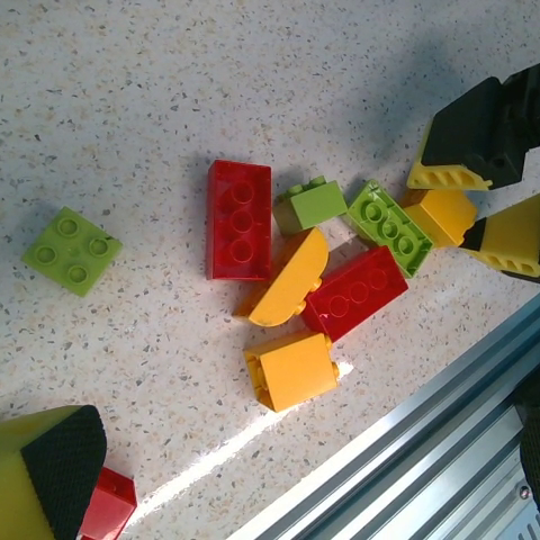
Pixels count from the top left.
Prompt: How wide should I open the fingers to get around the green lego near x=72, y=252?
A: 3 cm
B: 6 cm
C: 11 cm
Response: A: 3 cm

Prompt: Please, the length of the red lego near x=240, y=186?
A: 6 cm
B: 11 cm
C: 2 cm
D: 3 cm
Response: A: 6 cm

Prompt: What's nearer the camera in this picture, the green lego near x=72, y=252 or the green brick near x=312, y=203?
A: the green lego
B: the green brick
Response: A: the green lego

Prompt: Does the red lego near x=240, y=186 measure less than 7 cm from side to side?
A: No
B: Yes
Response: B: Yes

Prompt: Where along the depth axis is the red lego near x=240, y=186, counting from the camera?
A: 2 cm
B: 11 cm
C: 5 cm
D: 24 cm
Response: D: 24 cm

